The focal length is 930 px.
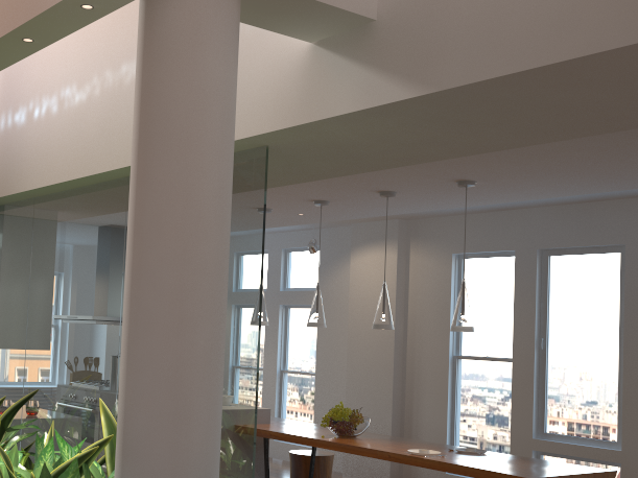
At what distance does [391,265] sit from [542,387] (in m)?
2.06

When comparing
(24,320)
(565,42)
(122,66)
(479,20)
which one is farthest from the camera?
(24,320)

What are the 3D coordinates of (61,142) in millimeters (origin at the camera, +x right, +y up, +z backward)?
(-1468, 552, -5199)

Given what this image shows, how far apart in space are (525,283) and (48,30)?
5.65 meters

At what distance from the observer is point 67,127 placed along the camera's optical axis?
5.15 metres

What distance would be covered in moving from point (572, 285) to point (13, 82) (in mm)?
4997

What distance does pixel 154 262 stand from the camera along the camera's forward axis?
2.76m

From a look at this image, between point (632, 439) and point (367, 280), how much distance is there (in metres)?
3.25

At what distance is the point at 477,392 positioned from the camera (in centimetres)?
887

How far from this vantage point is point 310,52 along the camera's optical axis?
3.57 meters

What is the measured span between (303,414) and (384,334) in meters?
1.78

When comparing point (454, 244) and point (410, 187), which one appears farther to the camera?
point (454, 244)

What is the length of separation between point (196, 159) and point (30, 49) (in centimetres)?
176

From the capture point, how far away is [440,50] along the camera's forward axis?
10.1 ft

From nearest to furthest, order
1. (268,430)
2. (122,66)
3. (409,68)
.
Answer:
(409,68), (122,66), (268,430)

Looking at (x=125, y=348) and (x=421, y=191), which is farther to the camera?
(x=421, y=191)

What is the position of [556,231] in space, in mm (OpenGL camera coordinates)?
(2066, 64, -8325)

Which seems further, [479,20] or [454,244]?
[454,244]

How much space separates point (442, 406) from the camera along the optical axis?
9.08 meters

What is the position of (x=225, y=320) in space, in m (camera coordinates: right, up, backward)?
(-0.29, -0.26, -2.89)

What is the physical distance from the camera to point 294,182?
193 inches

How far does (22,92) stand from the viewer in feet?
18.7

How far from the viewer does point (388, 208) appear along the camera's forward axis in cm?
757
